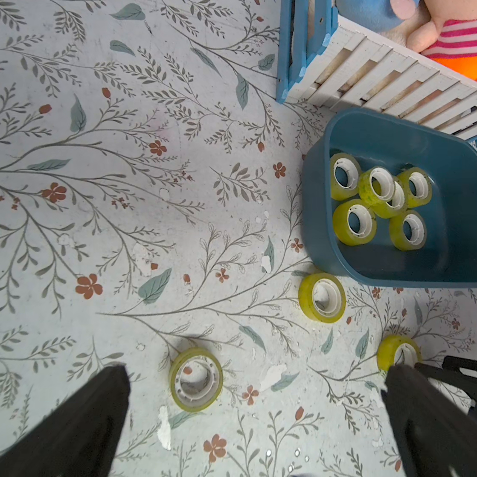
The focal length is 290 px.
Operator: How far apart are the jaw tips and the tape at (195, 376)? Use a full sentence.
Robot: The tape at (195, 376) lies roughly 18.1 centimeters from the fingertips.
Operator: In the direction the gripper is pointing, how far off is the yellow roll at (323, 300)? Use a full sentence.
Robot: The approach depth from the fingertips to the yellow roll at (323, 300) is about 17.3 centimeters.
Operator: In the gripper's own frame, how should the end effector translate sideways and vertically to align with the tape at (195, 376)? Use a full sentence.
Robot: The sideways and vertical offset from the gripper's axis to the tape at (195, 376) is 6.0 centimeters left and 13.8 centimeters down.
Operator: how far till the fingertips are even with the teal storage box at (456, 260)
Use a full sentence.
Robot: Along the tool axis, the teal storage box at (456, 260) sits beyond the tool tip by 25.3 centimeters.
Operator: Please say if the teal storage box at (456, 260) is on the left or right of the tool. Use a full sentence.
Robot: For alignment with the teal storage box at (456, 260), the direction of travel is right.
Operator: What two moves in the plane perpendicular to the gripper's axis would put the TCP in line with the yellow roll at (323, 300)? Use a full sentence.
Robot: The in-plane displacement from the gripper axis to the yellow roll at (323, 300) amounts to 6.2 centimeters right and 12.2 centimeters down.
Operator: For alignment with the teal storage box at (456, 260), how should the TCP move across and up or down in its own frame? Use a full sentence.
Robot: To line the gripper up with the teal storage box at (456, 260) in its own frame, it should move 25.5 centimeters right and 13.0 centimeters down.
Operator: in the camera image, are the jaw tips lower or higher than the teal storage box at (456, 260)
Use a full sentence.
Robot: The jaw tips are lower in the camera image.
